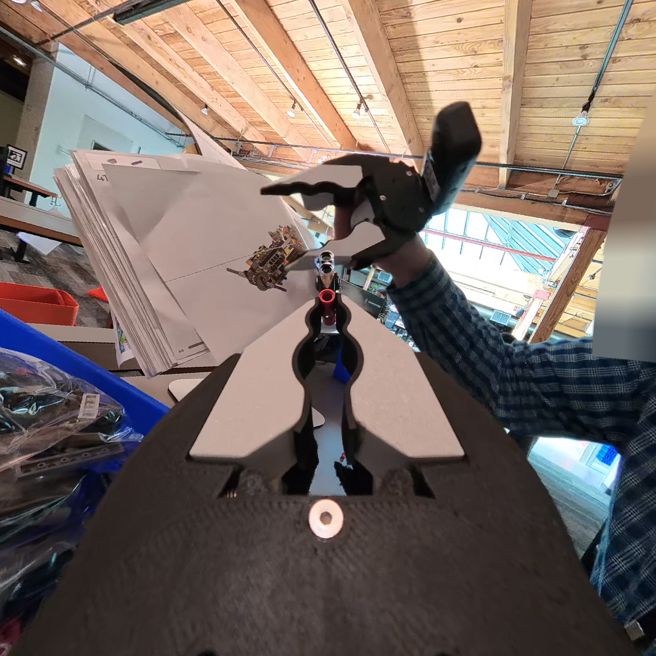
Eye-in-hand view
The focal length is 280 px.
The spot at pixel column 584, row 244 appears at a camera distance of 345.4cm.
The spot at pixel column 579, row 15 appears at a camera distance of 199.0cm.
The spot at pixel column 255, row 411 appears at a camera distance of 7.4cm.
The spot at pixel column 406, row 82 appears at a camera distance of 315.8cm.
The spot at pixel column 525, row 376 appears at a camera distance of 37.5cm.
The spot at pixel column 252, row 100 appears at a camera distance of 436.3cm.
